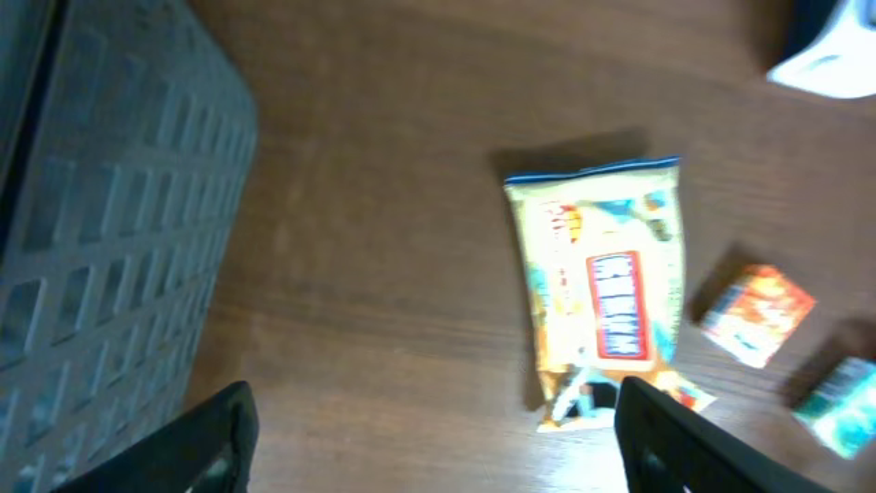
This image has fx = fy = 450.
Q1. tcp to the snack bag near (597, 219) along the approach axis, how far
(1) 21.2 inches
(2) 9.9 inches
A1. 2

Q2. Distance from the end of the fingers to the orange box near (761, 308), please.
(1) 15.3 inches
(2) 26.1 inches
A2. 1

Q3. The snack bag near (597, 219), left of the hand or right of it?
(1) left
(2) right
A3. 2

